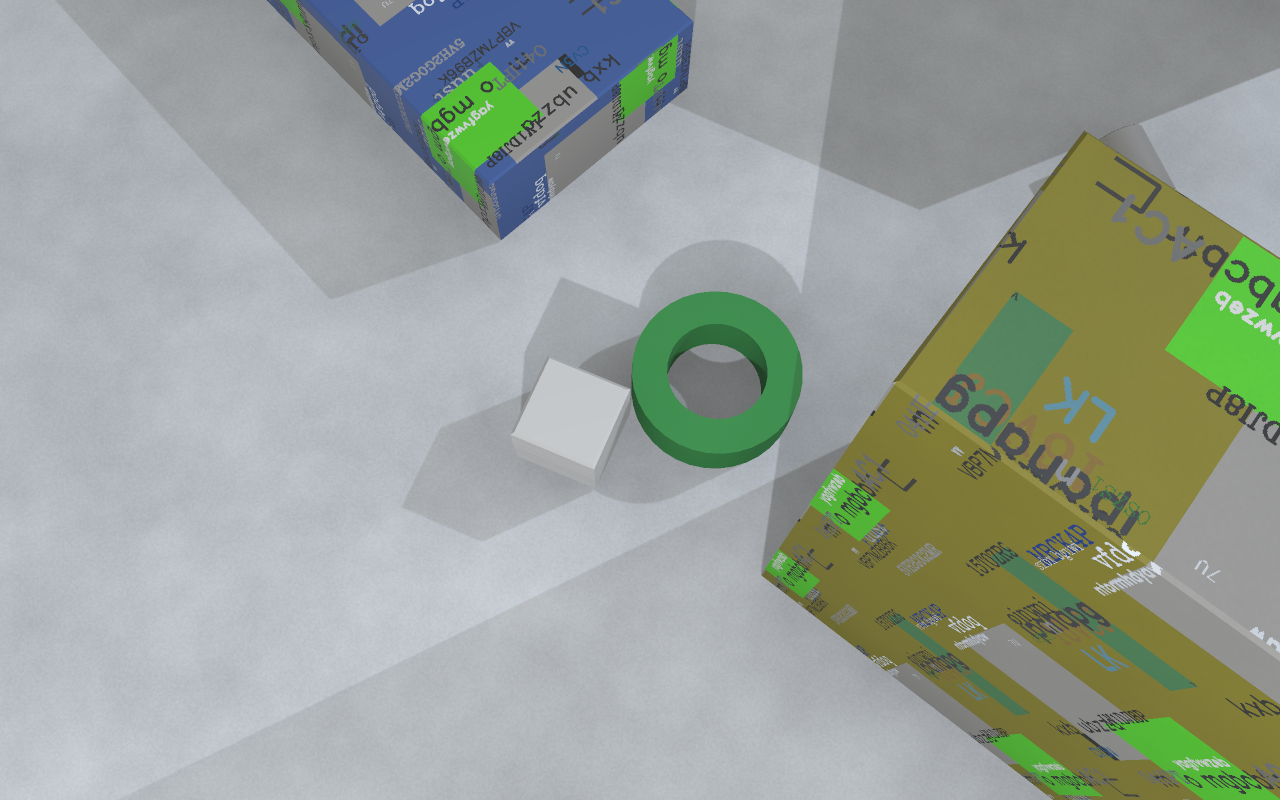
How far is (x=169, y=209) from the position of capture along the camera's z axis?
0.42m

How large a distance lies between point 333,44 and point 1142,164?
0.28 metres

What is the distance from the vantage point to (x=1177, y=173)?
429 mm

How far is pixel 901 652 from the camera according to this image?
1.122ft

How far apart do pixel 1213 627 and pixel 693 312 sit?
0.729ft

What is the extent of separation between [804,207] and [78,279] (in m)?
0.25

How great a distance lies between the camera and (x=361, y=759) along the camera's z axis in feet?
1.20

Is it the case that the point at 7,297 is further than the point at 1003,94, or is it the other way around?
the point at 1003,94

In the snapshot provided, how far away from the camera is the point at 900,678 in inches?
14.56

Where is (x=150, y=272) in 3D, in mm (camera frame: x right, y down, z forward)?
(-167, -43, 412)

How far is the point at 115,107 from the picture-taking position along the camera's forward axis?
0.43 metres

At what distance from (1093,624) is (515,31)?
0.27m

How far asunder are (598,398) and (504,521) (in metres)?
0.05

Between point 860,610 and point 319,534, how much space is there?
17.2 cm

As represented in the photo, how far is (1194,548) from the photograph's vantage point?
0.19 m

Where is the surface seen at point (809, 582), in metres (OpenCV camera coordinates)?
(0.049, 0.053, 0.348)

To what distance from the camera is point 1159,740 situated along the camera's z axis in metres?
0.25

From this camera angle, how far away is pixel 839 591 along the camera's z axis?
0.33 m

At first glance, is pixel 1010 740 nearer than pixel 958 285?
Yes

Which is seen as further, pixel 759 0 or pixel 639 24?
pixel 759 0

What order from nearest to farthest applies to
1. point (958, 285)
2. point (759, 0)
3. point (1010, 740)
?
1. point (1010, 740)
2. point (958, 285)
3. point (759, 0)

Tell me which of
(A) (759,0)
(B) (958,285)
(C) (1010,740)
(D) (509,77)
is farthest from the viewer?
(A) (759,0)

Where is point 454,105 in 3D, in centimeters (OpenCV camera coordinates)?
(-5.9, -9.4, 38.6)
